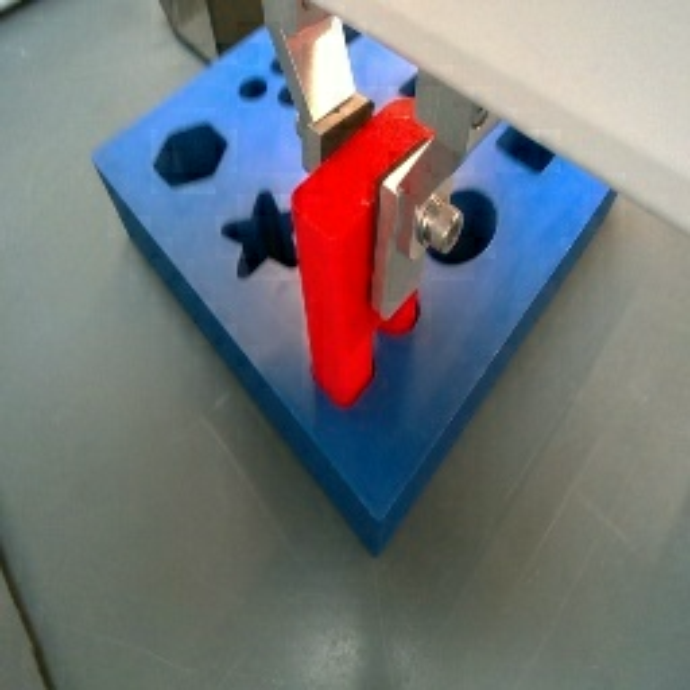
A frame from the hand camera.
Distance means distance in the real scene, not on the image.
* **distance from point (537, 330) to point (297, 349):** 14.7 centimetres
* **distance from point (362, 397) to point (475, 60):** 12.0 centimetres
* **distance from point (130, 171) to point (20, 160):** 15.9 centimetres
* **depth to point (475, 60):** 7.1 centimetres
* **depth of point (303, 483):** 21.5 centimetres
